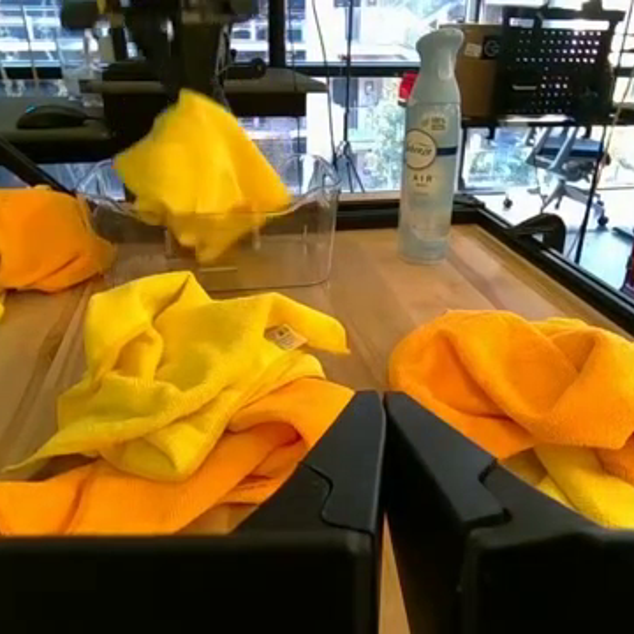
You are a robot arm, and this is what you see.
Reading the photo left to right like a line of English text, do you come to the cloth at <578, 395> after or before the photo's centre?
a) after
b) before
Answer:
a)
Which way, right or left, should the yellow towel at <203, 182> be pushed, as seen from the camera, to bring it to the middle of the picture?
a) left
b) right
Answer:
b)
